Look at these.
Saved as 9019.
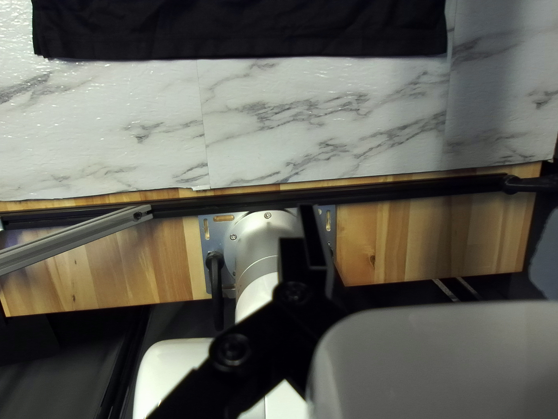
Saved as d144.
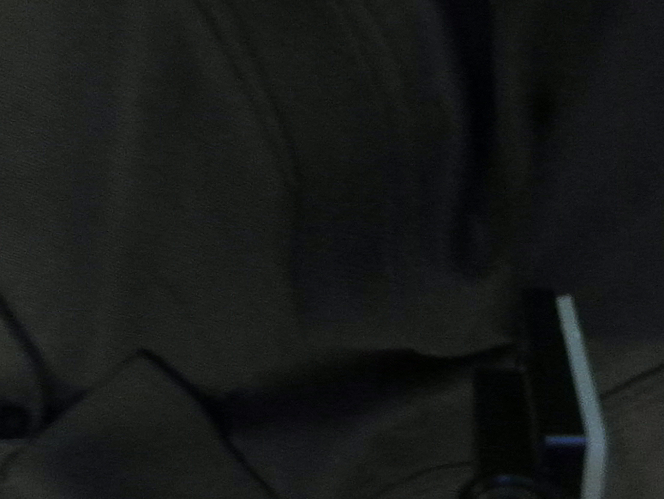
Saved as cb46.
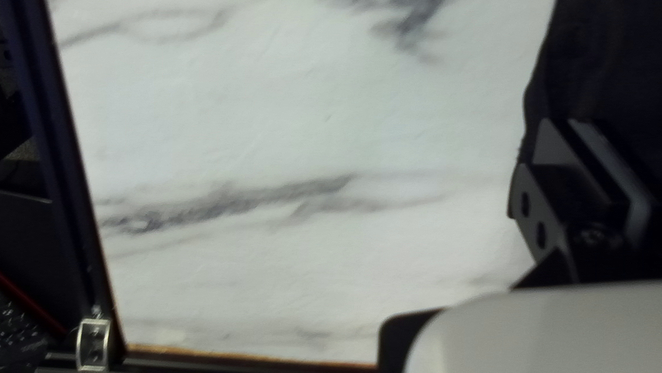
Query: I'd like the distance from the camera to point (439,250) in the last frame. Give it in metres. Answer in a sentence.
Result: I'd estimate 0.338 m.
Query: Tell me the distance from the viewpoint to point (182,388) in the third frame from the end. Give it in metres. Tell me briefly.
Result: Roughly 0.089 m.
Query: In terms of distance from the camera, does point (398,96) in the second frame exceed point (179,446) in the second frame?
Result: no
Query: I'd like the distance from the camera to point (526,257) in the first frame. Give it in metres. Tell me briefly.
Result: Estimated at 0.619 m.
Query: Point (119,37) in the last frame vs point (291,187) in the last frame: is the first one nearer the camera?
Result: yes
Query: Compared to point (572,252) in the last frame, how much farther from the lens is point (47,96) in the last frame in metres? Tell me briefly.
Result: 0.185 m farther.
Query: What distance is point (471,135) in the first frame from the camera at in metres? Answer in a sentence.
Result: I'd estimate 0.545 m.
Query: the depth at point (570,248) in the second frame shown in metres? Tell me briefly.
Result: About 0.179 m from the camera.
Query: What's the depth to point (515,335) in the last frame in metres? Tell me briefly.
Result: 0.076 m, roughly.
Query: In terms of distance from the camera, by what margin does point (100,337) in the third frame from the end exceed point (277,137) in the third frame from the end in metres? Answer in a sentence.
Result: Depth difference is 0.472 m.
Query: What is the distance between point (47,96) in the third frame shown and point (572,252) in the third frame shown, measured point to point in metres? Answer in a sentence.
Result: They're about 0.266 m apart.
